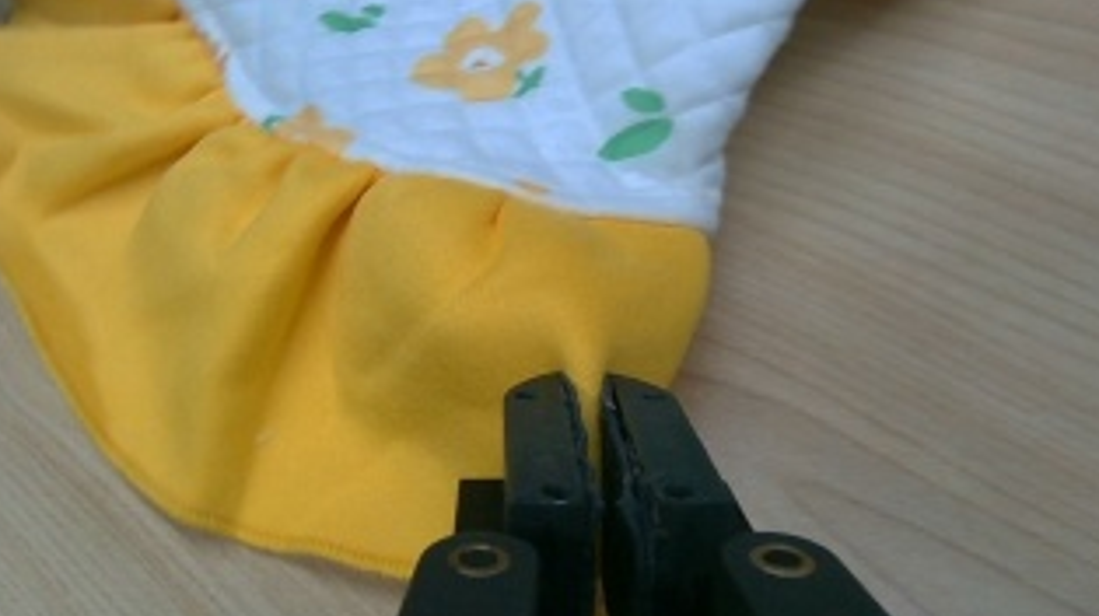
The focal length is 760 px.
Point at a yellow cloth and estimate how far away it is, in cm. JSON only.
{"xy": [292, 306], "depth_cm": 13.9}
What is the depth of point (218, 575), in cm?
13.6
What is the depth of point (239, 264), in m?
0.14
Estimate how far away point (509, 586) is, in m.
0.07
